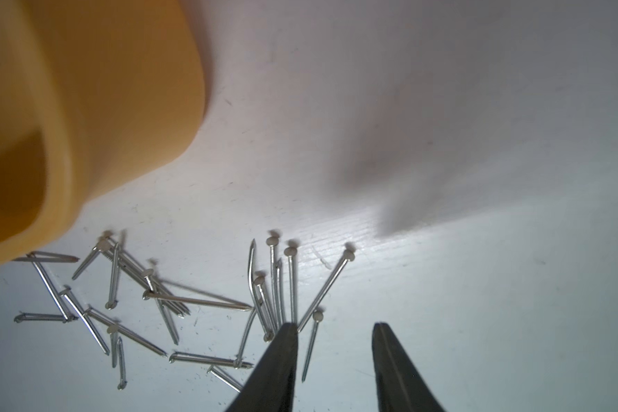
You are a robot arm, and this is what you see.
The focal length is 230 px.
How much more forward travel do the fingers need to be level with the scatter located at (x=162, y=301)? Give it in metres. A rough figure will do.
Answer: 0.06 metres
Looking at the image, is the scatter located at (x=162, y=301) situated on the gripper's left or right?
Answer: left
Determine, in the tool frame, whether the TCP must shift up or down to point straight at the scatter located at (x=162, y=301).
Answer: down
